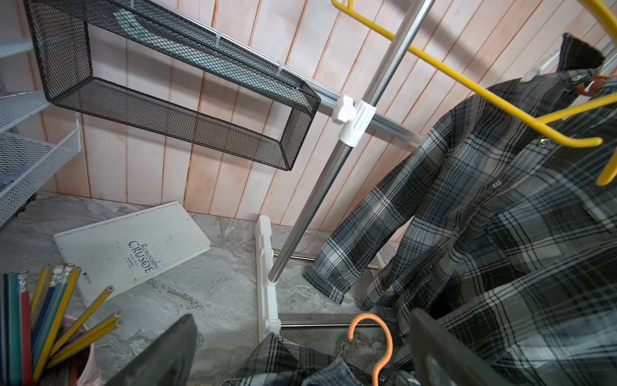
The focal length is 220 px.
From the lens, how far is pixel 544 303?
279 millimetres

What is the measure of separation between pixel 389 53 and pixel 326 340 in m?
0.486

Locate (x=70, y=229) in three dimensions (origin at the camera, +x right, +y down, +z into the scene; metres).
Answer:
(-0.437, 0.055, 0.405)

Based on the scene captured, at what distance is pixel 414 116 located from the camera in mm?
562

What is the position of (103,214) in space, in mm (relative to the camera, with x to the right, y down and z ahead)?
(-417, 33, 451)

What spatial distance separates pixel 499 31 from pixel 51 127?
34.94 inches

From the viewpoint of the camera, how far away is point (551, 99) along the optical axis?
314 mm

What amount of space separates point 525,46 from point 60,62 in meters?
0.889

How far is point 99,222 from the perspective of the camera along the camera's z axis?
0.421 meters

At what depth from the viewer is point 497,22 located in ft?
1.528

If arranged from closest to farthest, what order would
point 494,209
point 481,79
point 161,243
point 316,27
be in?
point 494,209, point 316,27, point 161,243, point 481,79

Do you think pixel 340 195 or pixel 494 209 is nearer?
pixel 494 209

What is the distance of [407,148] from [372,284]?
14.80 inches

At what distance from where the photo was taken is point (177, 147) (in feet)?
1.548

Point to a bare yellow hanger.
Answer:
(468,78)

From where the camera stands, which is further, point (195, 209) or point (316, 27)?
point (195, 209)

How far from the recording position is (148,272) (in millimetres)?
395

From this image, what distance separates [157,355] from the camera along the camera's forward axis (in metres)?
0.069
